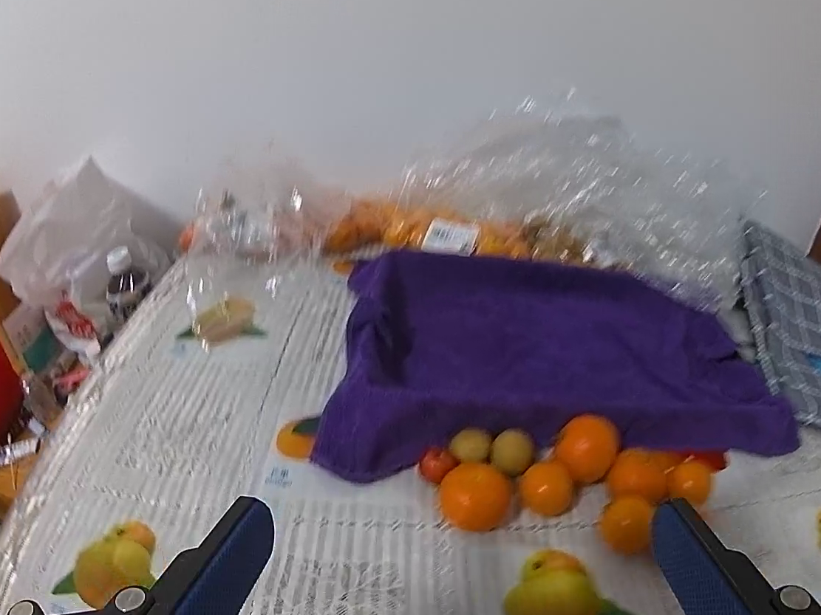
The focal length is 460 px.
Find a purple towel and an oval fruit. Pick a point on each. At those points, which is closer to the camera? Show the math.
Purple towel: pixel (456, 343), depth ≈ 37.3 cm
Oval fruit: pixel (472, 493), depth ≈ 23.5 cm
Depths: 23.5 < 37.3
Closer: oval fruit
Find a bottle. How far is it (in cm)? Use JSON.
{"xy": [128, 287], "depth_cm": 40.6}
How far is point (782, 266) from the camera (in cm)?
47.5
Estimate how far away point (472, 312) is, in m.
0.41
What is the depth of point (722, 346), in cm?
38.1
